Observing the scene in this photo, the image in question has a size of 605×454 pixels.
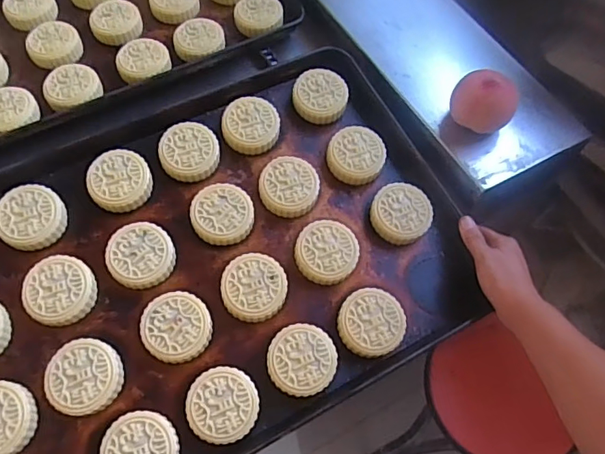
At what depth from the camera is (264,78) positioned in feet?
2.17

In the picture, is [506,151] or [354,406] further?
[354,406]

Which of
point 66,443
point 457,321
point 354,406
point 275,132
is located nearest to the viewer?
point 66,443

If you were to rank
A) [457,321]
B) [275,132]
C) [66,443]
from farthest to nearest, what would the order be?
[275,132] > [457,321] > [66,443]

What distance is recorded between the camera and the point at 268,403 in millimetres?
515

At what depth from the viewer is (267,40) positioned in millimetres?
747

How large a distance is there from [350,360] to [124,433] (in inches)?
9.30

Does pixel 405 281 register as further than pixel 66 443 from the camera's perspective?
Yes

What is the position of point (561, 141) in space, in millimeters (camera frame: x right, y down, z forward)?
(316, -105, 614)

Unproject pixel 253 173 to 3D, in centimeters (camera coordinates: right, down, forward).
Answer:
(-6.1, -6.6, 62.2)

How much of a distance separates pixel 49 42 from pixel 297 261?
1.551 feet

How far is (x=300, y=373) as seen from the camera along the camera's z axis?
1.675 feet

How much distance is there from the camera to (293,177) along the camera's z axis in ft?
1.96

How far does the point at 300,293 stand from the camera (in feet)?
1.85

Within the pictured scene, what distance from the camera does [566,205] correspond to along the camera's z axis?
0.79m

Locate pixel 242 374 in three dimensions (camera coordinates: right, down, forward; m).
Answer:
(-0.061, 0.150, 0.511)

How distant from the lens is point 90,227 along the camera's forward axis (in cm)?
58.1

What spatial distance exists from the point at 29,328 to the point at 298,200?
32.4 centimetres

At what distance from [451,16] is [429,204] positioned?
288 mm

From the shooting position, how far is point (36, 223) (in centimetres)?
55.3

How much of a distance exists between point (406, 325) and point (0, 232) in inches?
17.94

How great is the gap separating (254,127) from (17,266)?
31.0 cm

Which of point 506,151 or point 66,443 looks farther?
point 506,151
